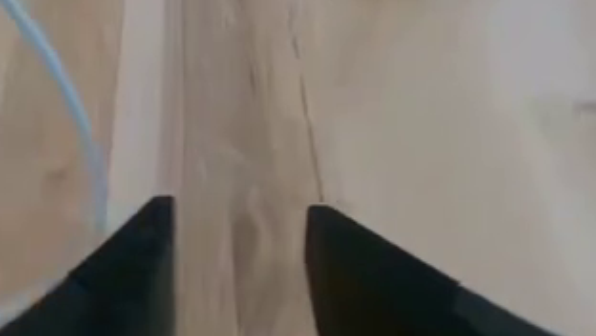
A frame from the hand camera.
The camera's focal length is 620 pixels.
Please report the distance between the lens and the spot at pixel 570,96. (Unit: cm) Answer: 30.2 cm
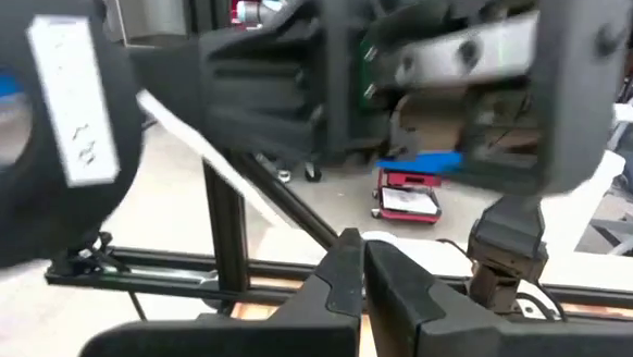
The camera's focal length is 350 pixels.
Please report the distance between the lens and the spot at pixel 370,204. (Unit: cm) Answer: 217.1 cm
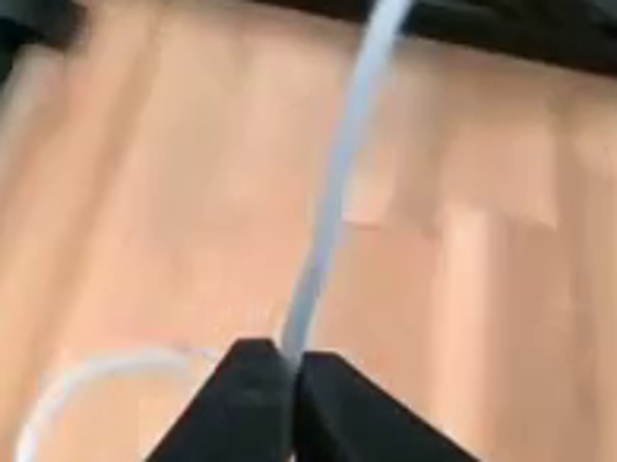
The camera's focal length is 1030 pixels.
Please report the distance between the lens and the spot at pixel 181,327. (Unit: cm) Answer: 36.2 cm
